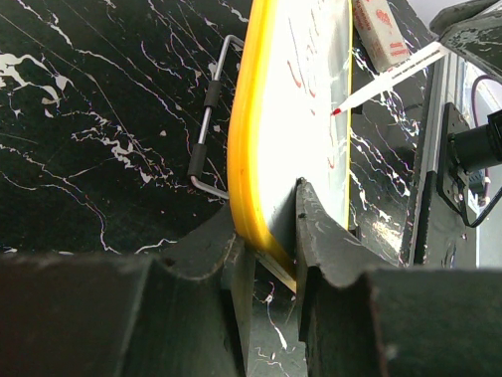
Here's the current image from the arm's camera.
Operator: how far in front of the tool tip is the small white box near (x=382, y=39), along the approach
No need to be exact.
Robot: 36 cm in the pointing direction.
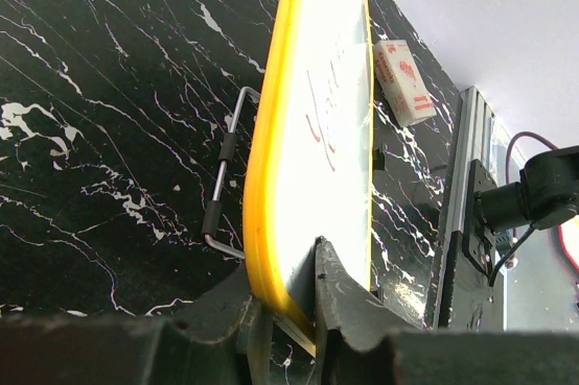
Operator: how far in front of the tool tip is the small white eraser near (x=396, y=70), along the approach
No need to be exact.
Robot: 39 cm in the pointing direction.
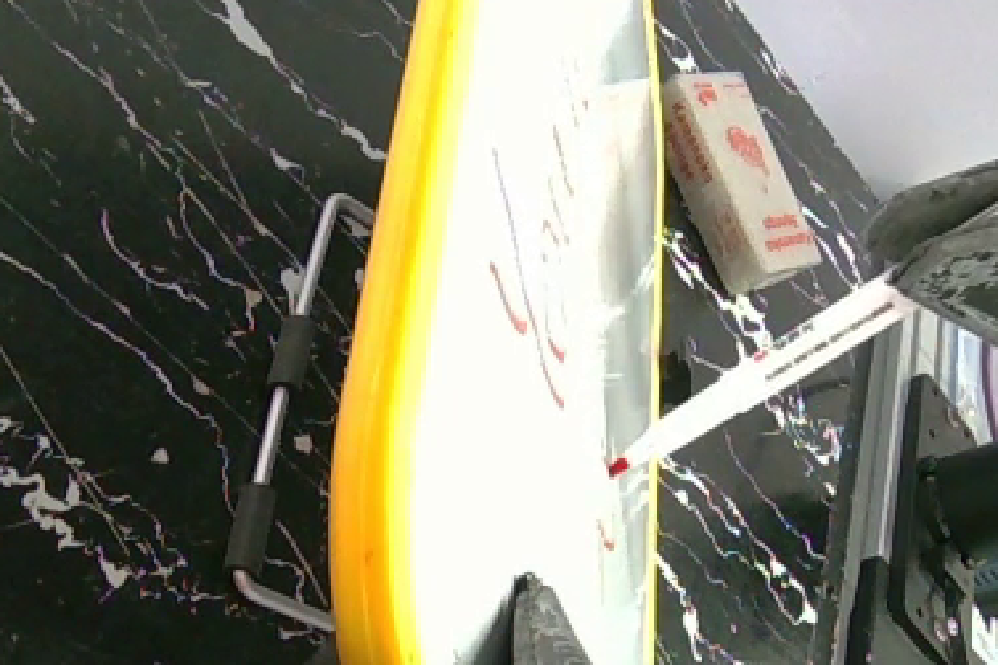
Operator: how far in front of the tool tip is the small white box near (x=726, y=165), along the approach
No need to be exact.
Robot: 38 cm in the pointing direction.
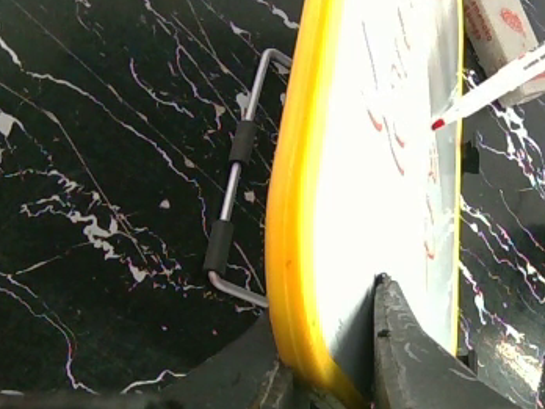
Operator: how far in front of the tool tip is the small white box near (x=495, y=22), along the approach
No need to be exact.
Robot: 38 cm in the pointing direction.
